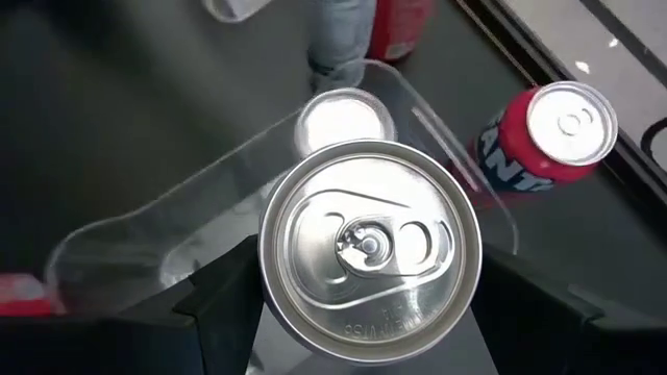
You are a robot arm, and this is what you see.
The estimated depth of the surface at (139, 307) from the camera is 6.2 centimeters.
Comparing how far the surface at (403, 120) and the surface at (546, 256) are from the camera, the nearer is the surface at (403, 120).
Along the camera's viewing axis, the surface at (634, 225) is 31.2 centimeters out.
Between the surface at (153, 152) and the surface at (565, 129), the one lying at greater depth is the surface at (153, 152).
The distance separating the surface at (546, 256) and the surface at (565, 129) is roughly 15.6 centimeters.
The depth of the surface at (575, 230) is 31.0 centimeters.
